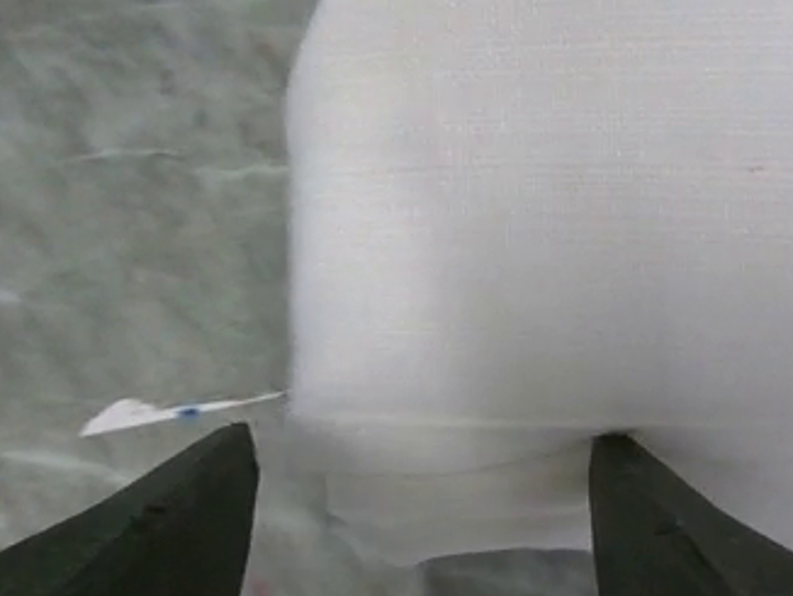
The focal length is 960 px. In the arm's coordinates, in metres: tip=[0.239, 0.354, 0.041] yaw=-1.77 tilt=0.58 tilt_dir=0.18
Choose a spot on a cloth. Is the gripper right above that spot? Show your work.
Cloth: pixel (623, 49)
Spot straight below the gripper: (417, 454)
Error right in the image ~ 0.029 m
Error up in the image ~ 0.061 m
Image right, in the arm's axes = (cos(yaw), sin(yaw)) = (cos(-1.77), sin(-1.77)) = (-0.198, -0.980)
Image up, in the arm's axes = (-sin(yaw), cos(yaw)) = (0.980, -0.198)
Move = error right * image right + error up * image up = 0.029 * (-0.198, -0.980) + 0.061 * (0.980, -0.198) = (0.054, -0.040) m
New position = tip + move = (0.239, 0.354) + (0.054, -0.040) = (0.293, 0.314) m
Length of the move = sqrt(0.054**2 + (-0.040)**2) = 0.067 m
Lined up (within 0.02 m)? 0.067 >= 0.02, so no
